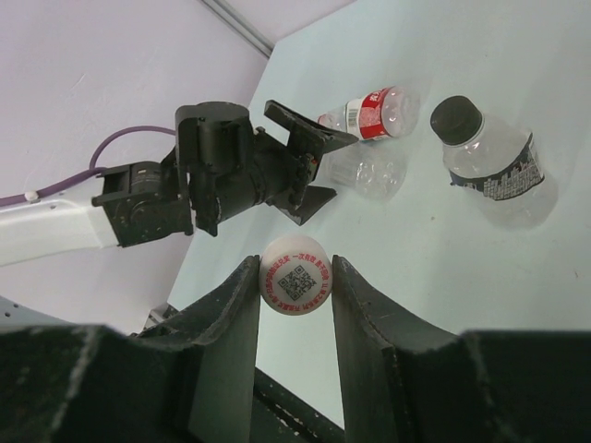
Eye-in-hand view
If I nudge the black cap at <456, 120> away from the white bottle cap at <296, 268>, which way does it travel in the photo, right or left? Answer: right
Assuming they are the same real size, which would fill less of this camera's frame, the black cap at <456, 120> or the white bottle cap at <296, 268>? Answer: the black cap
If the image were cropped to keep only x >= width / 2, would the black cap at <456, 120> be cut out? Answer: no
Suppose a depth sensor read the white bottle cap at <296, 268> as exactly as far away as the black cap at <456, 120>, and the reading for the black cap at <456, 120> was accurate. Was the reading for the white bottle cap at <296, 268> too low or too high? Answer: too high
